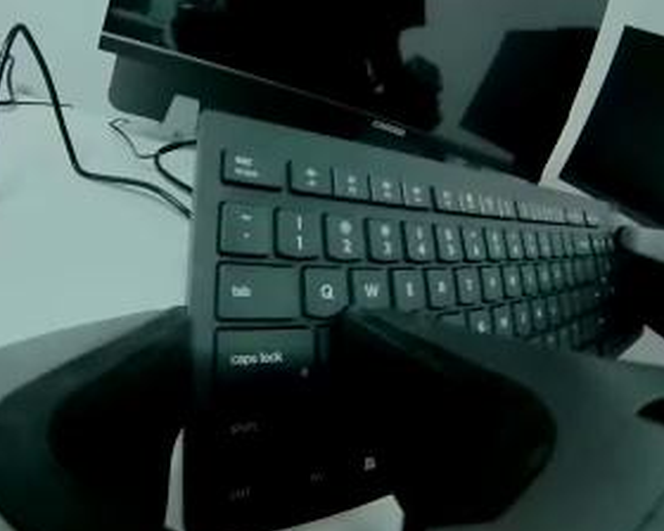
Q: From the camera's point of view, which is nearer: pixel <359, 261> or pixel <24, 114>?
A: pixel <359, 261>
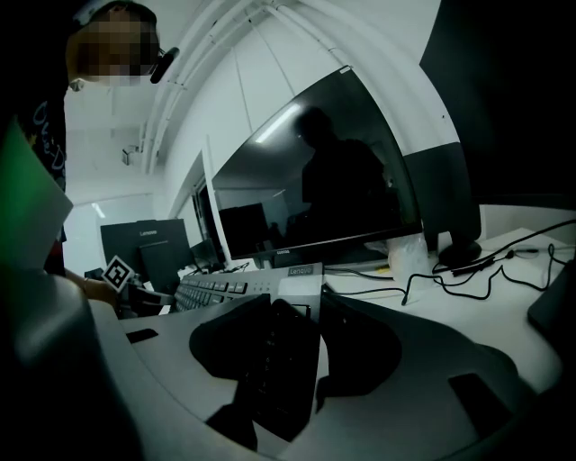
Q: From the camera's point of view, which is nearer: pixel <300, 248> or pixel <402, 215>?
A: pixel <402, 215>
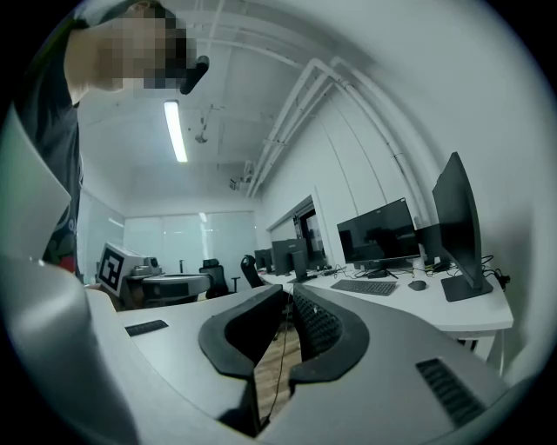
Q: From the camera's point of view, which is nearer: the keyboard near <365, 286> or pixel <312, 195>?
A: keyboard near <365, 286>
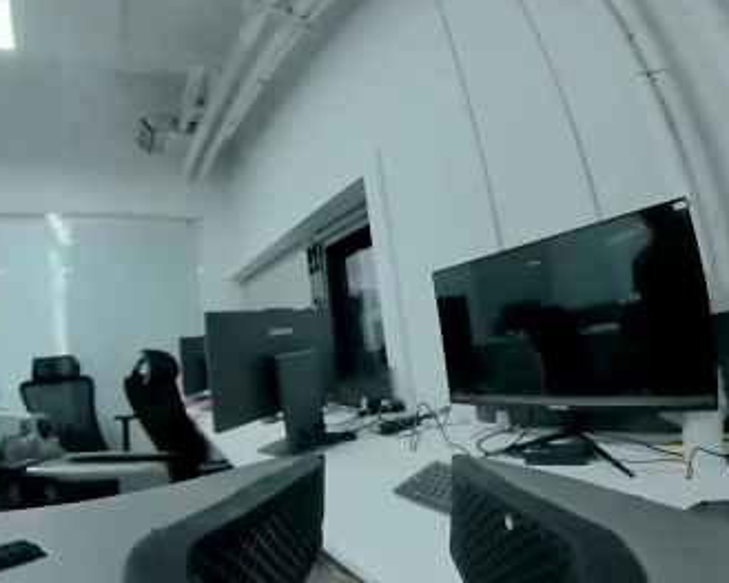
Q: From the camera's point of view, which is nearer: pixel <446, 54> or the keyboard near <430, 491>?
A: keyboard near <430, 491>
